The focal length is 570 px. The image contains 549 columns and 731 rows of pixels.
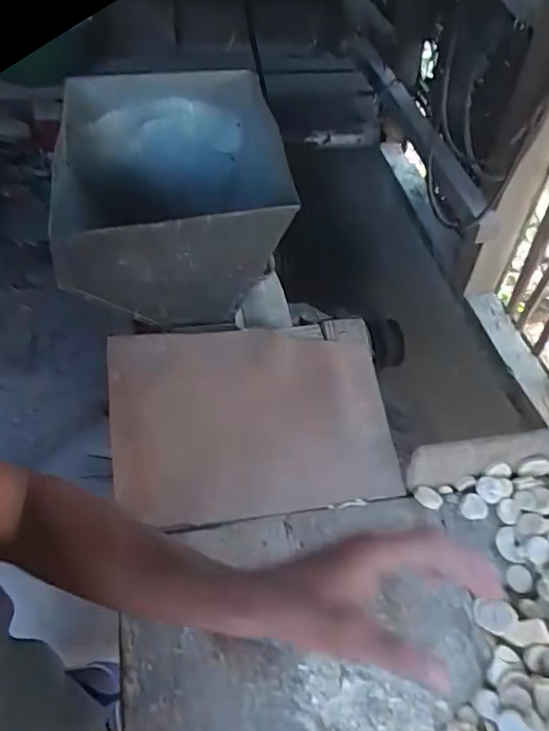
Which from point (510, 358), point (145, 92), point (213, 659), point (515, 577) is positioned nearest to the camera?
point (213, 659)

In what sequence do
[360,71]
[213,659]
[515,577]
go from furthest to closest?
[360,71], [515,577], [213,659]

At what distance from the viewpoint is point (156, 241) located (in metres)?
0.52

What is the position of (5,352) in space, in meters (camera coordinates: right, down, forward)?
(-0.884, -0.043, 1.875)

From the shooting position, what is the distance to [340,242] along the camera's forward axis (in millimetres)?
1635

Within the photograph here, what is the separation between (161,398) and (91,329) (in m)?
1.43

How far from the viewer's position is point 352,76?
6.856 feet

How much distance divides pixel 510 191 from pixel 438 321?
51.8cm

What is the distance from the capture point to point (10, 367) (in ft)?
6.06

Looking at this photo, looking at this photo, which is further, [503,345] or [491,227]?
[503,345]

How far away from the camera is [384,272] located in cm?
162.9

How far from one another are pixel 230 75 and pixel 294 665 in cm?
63.1

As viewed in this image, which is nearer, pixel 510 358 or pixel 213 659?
pixel 213 659

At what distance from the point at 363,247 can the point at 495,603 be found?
1.21 meters

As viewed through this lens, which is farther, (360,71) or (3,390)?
(360,71)

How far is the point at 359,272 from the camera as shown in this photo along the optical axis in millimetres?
1659

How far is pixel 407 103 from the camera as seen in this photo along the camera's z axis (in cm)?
169.0

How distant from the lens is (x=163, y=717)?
480 mm

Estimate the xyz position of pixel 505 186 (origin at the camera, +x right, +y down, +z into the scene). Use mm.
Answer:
(452, -352, 1120)

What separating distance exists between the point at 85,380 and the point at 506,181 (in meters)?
1.29

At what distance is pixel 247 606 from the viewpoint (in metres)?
0.36

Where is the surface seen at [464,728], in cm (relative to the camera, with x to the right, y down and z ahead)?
(16.6, 31.5, 49.6)

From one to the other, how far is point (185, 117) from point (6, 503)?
19.77 inches
